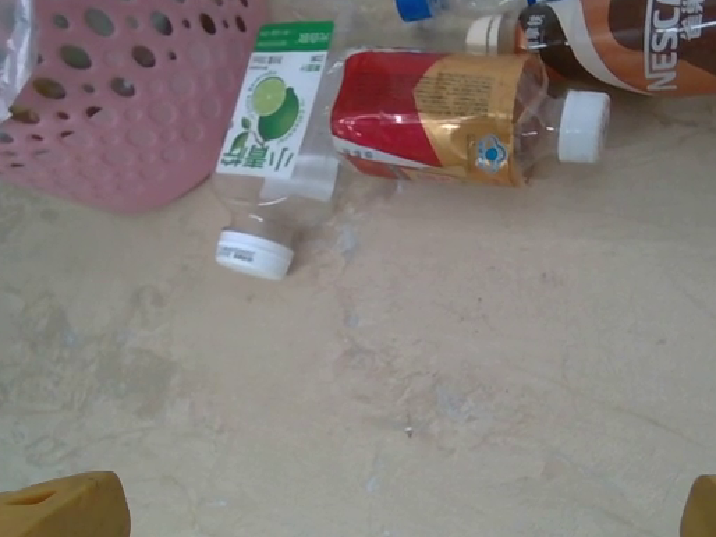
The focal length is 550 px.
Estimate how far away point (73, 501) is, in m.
0.081
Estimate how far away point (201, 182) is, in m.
0.364
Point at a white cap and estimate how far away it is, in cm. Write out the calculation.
Location: (244, 253)
Edge pixels: (218, 244), (289, 267)
Span in pixels = √((289 - 218)² + (267 - 244)²) = 75 px
Physical span ≈ 4.0 cm
Depth = focal length × physical span / span in pixels = 550 × 4.0 / 75 = 29.3 cm
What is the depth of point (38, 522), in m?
0.074
